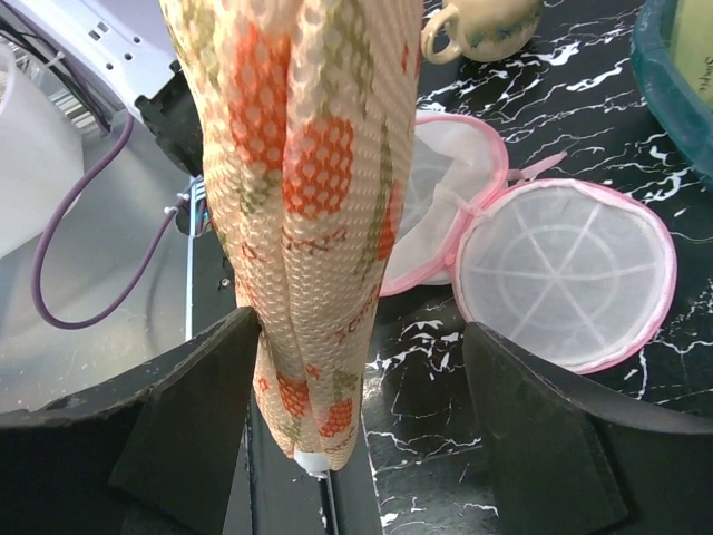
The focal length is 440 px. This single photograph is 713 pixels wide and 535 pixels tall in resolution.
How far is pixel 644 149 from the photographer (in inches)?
14.82

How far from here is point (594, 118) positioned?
0.408m

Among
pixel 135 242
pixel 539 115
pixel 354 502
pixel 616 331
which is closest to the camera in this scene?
pixel 616 331

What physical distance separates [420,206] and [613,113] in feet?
0.654

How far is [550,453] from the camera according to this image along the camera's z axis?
80 millimetres

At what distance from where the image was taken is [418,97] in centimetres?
50.0

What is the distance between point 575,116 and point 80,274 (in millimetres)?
606

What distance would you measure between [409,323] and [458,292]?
0.172 feet

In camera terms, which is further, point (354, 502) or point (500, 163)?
point (500, 163)

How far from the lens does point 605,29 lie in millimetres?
454

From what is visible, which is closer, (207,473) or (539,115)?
(207,473)

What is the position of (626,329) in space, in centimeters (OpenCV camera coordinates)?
(18.4, 4.0, 30.0)

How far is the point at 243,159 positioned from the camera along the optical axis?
0.102m

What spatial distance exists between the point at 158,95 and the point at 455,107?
0.977ft

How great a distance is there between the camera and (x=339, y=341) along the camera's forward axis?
0.142 meters

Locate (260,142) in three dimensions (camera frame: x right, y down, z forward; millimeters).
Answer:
(-23, -29, 98)

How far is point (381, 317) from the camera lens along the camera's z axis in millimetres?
390
